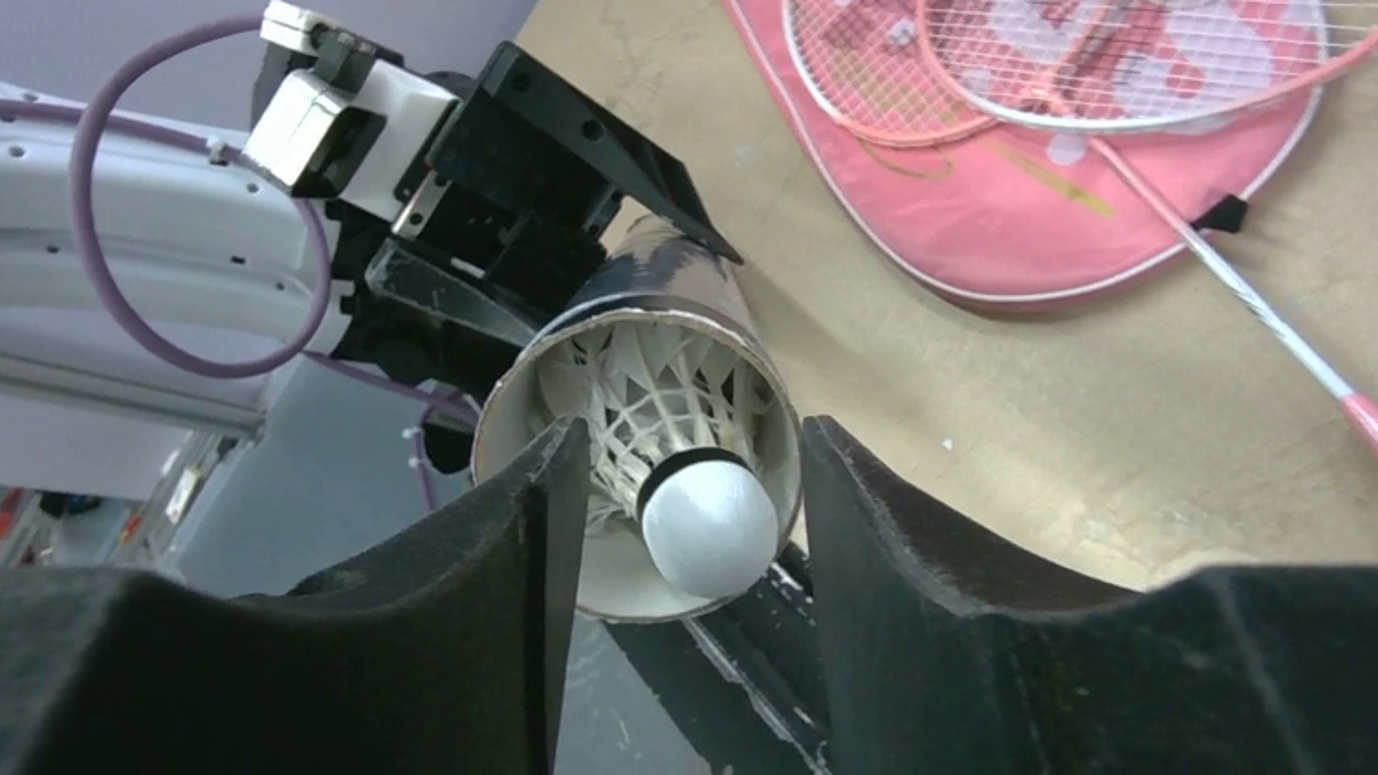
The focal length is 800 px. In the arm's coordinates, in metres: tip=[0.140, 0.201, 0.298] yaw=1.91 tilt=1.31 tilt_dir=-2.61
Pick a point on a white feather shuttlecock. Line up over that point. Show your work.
White feather shuttlecock: at (669, 398)
Where the gripper would land: (726, 440)
Gap right in the image ≈ -0.018 m
Gap up in the image ≈ 0.013 m
Image right, in the arm's axes = (cos(yaw), sin(yaw)) = (cos(1.91), sin(1.91)) = (-0.333, 0.943)
Image up, in the arm's axes = (-sin(yaw), cos(yaw)) = (-0.943, -0.333)
Move = gap right × image right + gap up × image up = -0.018 × (-0.333, 0.943) + 0.013 × (-0.943, -0.333) = (-0.006, -0.021) m
New position = tip + move = (0.140, 0.201) + (-0.006, -0.021) = (0.134, 0.180) m
Distance to move = √((-0.006)² + (-0.021)²) = 0.022 m
Already lined up (within 0.02 m)? 0.022 ≥ 0.02, so no
